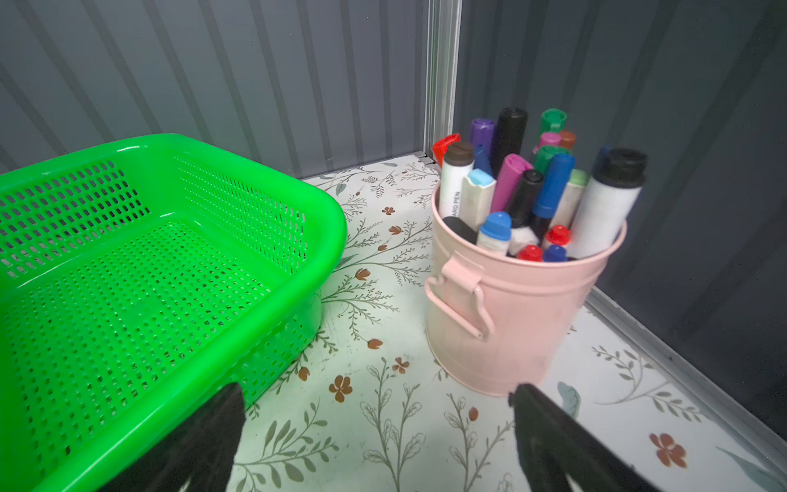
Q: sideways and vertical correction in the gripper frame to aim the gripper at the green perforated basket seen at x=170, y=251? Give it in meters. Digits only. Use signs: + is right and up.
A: [-0.24, -0.06]
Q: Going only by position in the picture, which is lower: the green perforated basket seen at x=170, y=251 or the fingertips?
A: the fingertips
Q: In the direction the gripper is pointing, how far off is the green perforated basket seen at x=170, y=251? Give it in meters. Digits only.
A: 0.21
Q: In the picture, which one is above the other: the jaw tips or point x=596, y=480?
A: the jaw tips
